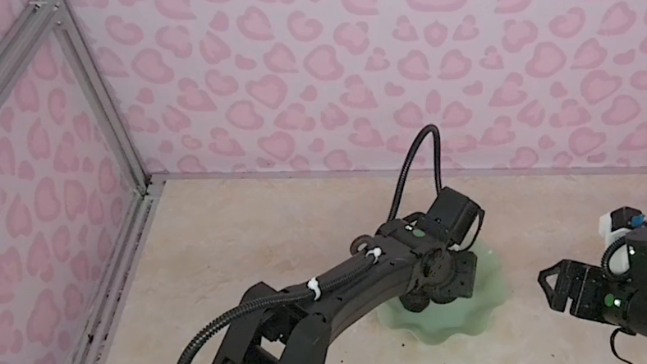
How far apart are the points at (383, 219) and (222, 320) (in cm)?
68.0
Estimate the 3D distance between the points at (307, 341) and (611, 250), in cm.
39.0
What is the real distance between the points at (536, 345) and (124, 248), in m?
0.788
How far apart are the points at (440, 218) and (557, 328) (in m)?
0.350
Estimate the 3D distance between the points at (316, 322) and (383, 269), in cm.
12.5
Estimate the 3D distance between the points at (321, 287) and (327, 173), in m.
0.688
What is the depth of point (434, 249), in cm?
73.2
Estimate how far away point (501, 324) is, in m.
1.016
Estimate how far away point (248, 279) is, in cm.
108.3
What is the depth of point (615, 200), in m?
1.209
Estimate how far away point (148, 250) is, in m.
1.132
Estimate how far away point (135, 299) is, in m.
1.066
